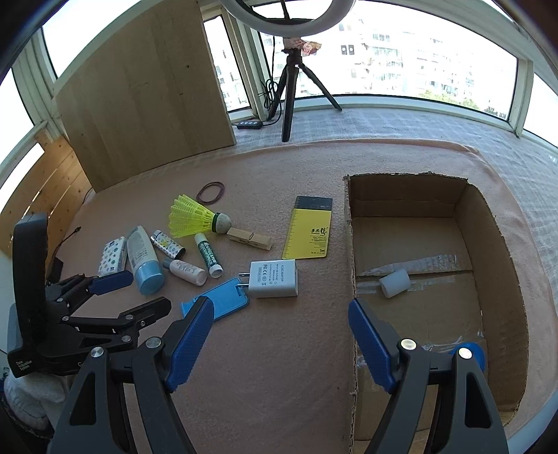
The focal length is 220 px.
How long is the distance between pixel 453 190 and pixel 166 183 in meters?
0.504

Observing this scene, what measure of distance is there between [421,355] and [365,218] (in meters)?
0.204

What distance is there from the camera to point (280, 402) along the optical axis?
159 millimetres

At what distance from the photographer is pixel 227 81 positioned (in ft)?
1.432

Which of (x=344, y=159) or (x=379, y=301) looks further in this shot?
(x=344, y=159)

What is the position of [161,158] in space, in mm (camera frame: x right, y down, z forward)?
(-297, -212, 451)

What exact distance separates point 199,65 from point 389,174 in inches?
15.80

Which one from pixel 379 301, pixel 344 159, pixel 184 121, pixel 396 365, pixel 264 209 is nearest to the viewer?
pixel 396 365

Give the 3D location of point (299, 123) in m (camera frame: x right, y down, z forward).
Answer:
(0.044, -0.268, 0.433)

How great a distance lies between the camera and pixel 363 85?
1.396 feet

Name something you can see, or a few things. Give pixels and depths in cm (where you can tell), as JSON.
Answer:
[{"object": "charger", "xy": [274, 279], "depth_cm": 20.8}, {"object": "cardboard box", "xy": [352, 244]}, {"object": "white cap", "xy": [394, 283], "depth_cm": 18.5}]

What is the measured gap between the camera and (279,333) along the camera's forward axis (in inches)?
7.83

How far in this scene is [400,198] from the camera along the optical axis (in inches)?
8.62

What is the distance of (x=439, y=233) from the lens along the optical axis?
0.692 feet

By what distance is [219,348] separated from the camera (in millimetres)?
200

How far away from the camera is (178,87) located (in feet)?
1.073

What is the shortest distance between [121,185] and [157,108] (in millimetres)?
257

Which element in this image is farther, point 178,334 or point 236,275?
point 236,275
